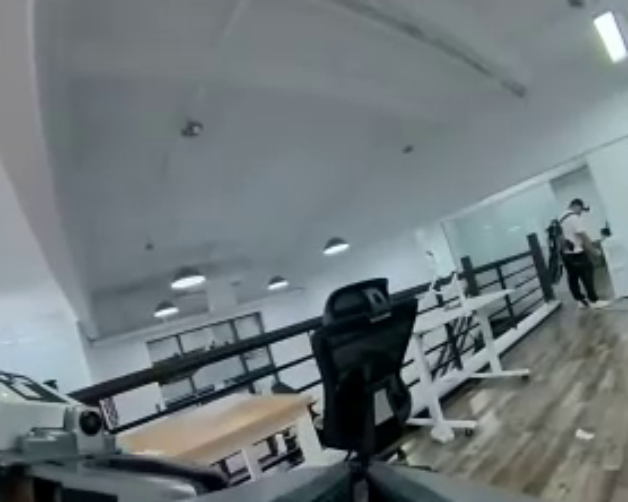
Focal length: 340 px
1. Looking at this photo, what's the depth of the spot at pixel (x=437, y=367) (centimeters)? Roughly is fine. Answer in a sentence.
Measured from the camera, the spot at pixel (x=437, y=367) is 299cm away.
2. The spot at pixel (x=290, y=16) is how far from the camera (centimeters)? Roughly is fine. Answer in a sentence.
Relative to the camera, the spot at pixel (x=290, y=16) sits at a depth of 253cm.
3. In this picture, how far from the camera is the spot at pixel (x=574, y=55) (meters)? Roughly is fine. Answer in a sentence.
The range from the camera to the spot at pixel (x=574, y=55) is 3.43m.
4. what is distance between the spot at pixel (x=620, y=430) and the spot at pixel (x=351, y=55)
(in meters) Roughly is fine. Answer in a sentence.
The distance of the spot at pixel (x=620, y=430) from the spot at pixel (x=351, y=55) is about 3.57m.
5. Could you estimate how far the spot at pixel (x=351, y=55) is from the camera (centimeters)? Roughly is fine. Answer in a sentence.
The camera is separated from the spot at pixel (x=351, y=55) by 313cm.
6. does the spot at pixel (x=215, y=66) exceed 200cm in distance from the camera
yep
